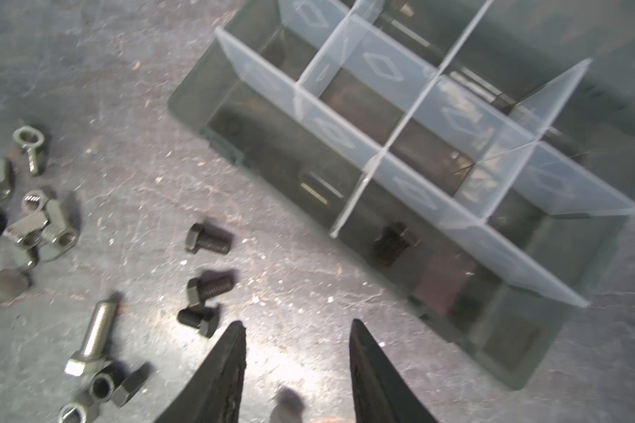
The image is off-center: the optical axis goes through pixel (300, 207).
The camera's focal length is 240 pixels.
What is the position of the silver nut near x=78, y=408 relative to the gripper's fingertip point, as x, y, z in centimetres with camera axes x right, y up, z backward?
(-17.6, -10.5, -9.7)
